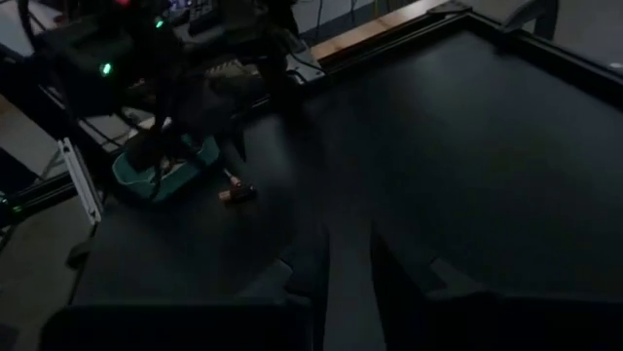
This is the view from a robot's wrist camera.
Relative to the camera, the spot at (72, 47) sits at a depth of 251mm.
The camera is separated from the spot at (18, 117) by 3687mm.
In this image, the depth of the spot at (512, 217) is roughly 310mm.
Comparing the spot at (534, 151) with the spot at (239, 135), the object at greater depth is the spot at (239, 135).
